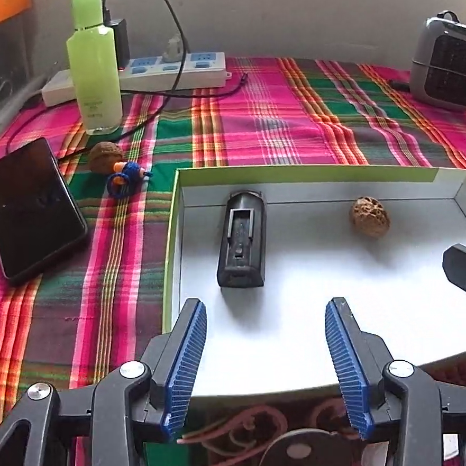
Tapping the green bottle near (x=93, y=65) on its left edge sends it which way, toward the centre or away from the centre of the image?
Toward the centre
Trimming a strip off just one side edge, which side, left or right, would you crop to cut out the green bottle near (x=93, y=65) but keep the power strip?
Left
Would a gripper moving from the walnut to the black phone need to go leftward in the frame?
Yes
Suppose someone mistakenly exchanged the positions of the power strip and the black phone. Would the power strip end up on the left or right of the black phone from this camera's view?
Left
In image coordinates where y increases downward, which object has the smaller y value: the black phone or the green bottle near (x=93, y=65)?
The green bottle
